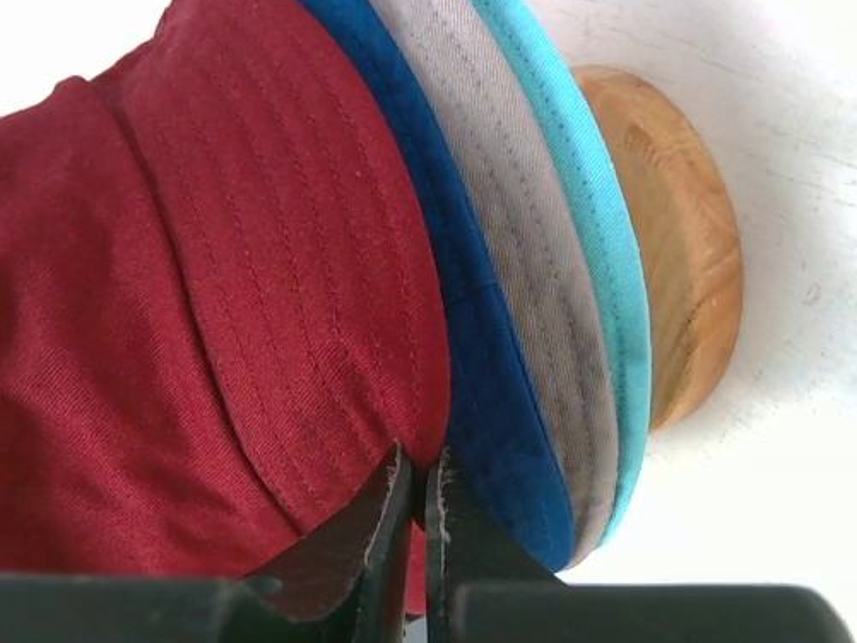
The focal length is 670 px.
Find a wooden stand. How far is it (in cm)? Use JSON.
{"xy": [674, 190], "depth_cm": 21.1}
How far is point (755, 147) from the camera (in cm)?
20.4
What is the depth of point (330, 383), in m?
0.147
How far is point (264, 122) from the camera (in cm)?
14.4
